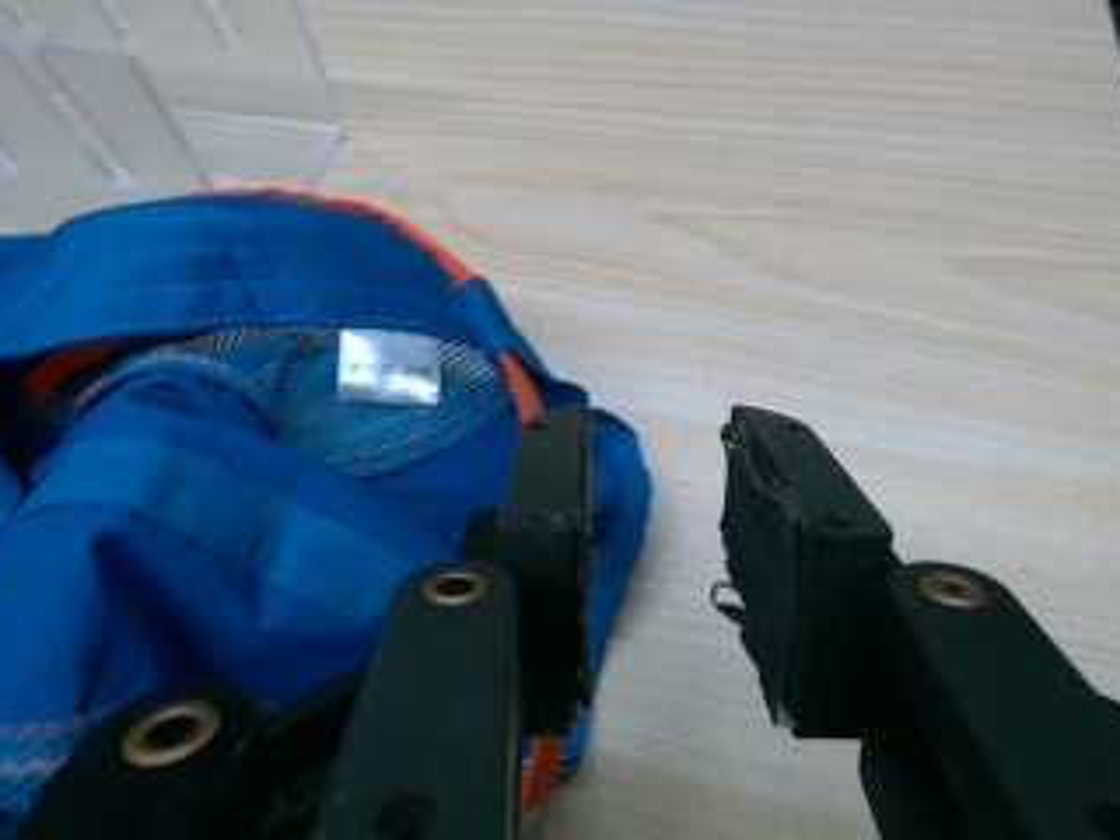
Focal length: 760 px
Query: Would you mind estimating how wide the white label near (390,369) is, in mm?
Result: 25 mm
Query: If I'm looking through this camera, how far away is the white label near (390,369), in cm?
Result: 19.2 cm
